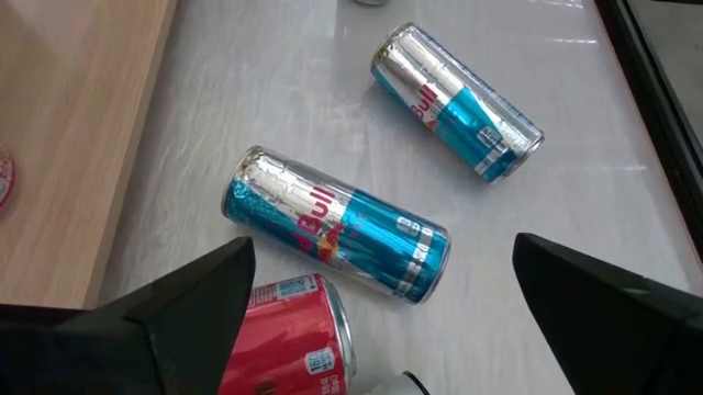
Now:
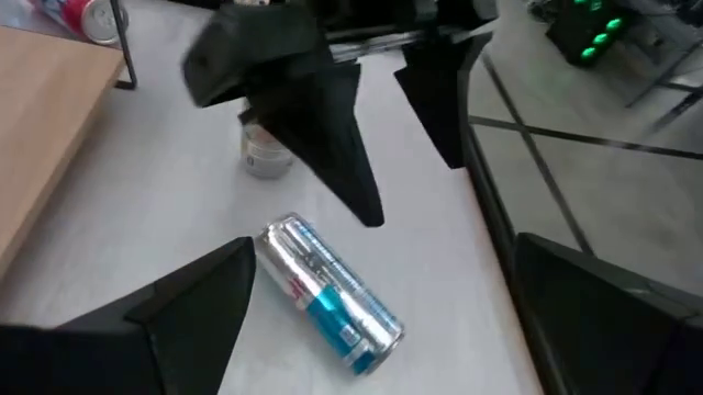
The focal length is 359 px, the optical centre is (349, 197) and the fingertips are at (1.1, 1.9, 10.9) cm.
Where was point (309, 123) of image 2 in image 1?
out of view
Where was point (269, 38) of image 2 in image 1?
out of view
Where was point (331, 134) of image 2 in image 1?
out of view
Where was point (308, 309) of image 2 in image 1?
[437, 119]
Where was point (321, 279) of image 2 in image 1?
[450, 86]
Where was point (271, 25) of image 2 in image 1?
out of view
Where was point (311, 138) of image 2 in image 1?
out of view
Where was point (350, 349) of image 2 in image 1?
[485, 155]
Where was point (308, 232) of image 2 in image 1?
[430, 40]
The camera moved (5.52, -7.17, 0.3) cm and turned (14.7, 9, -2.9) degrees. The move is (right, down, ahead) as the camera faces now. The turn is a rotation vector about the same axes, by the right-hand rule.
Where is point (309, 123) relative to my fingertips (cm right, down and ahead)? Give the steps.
In image 1: out of view, so can't triangulate
Estimated depth ≈ 15.6 cm
Right of the camera = (x - centre x) * depth / focal length = (309 - 349) * 15.6 / 359 = -1.7 cm
Down from the camera = (y - centre y) * depth / focal length = (123 - 197) * 15.6 / 359 = -3.2 cm
Offset = (right, down, depth) - fingertips = (-1.7, -3.2, 15.6) - (1.1, 1.9, 10.9) = (-2.8, -5.1, 4.7) cm
Is that point where the fingertips would close? no
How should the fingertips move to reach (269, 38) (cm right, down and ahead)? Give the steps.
In image 1: out of view, so can't triangulate
Estimated depth ≈ 12.2 cm
Right of the camera = (x - centre x) * depth / focal length = (269 - 349) * 12.2 / 359 = -2.7 cm
Down from the camera = (y - centre y) * depth / focal length = (38 - 197) * 12.2 / 359 = -5.4 cm
Offset = (right, down, depth) - fingertips = (-2.7, -5.4, 12.2) - (1.1, 1.9, 10.9) = (-3.8, -7.3, 1.3) cm
Is that point where the fingertips would close? no
